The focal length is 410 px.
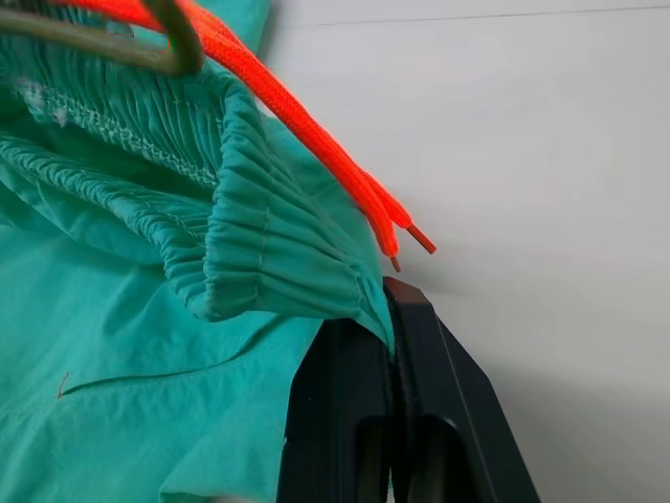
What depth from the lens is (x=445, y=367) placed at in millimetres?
63

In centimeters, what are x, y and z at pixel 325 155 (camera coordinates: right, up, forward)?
(-0.1, 1.8, 7.9)

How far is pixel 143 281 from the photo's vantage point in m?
0.157

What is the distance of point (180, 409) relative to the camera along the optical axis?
0.135 metres

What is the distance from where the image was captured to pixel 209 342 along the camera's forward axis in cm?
14.0

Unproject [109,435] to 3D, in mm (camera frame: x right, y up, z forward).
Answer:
(-77, -64, 141)

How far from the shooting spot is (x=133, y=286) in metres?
0.156

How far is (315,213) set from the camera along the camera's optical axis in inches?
2.79

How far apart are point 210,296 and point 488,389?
44 millimetres

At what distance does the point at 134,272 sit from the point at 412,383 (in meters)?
0.132

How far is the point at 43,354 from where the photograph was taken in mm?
170

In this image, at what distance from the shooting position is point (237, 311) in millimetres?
65

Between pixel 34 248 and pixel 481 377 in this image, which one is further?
pixel 34 248

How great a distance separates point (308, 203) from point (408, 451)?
0.042m

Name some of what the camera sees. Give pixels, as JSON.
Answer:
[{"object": "orange drawstring", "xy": [315, 137]}]

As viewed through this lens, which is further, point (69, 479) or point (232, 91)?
point (69, 479)

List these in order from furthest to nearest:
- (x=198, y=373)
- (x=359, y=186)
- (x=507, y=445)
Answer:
(x=198, y=373) → (x=359, y=186) → (x=507, y=445)
